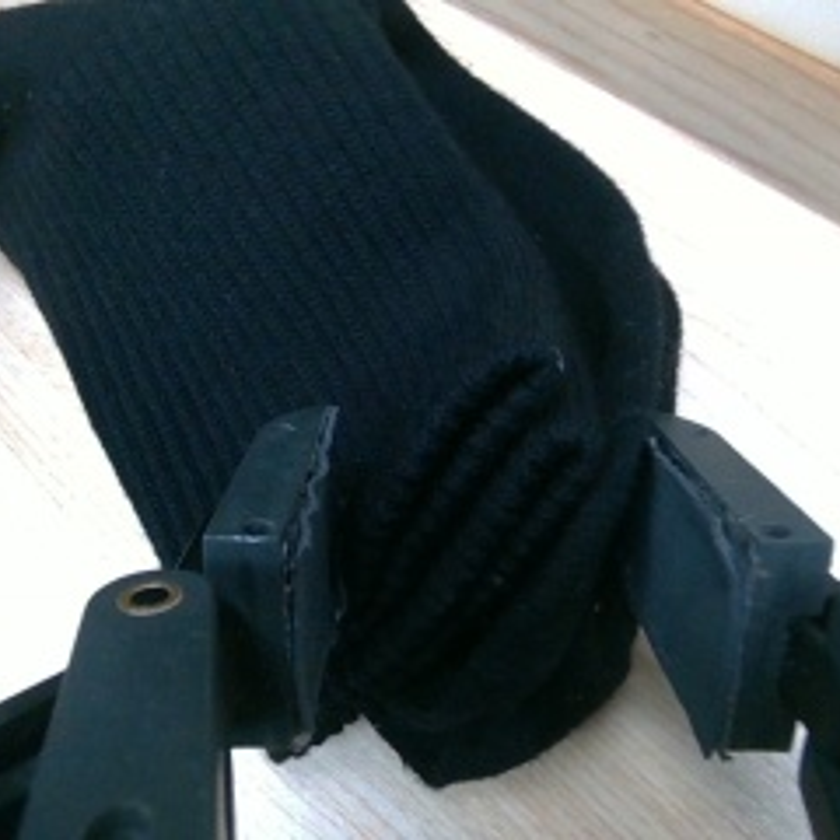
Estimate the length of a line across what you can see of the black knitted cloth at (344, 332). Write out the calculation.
Actual size ≈ 8.3 cm
Edge pixels: (112, 459), (610, 188)
Apparent size = √((610 - 112)² + (459 - 188)²) = 567 px
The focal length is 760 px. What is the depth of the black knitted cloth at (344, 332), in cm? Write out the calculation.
Depth = focal length × actual size / apparent size = 760 × 8.3 / 567 = 11.1 cm
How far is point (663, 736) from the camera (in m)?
0.111
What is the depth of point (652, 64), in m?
0.141
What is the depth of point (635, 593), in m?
0.090
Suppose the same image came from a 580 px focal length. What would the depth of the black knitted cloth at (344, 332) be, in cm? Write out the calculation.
Depth = focal length × actual size / apparent size = 580 × 8.3 / 567 = 8.5 cm
